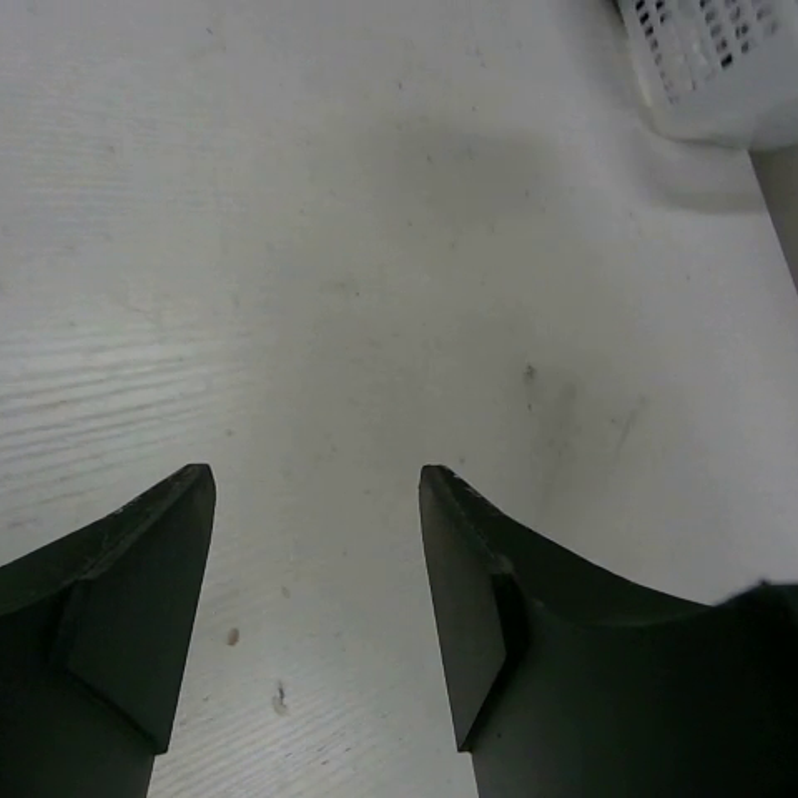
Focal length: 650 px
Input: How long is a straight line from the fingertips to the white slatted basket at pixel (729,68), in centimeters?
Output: 44.4 centimeters
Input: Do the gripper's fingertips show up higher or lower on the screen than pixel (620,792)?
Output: higher
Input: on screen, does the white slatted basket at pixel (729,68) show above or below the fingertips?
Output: above
